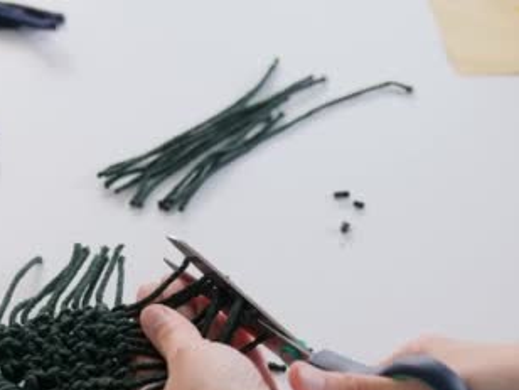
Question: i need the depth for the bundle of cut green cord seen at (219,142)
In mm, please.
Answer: 1022 mm

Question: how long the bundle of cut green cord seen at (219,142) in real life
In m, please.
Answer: 0.178 m

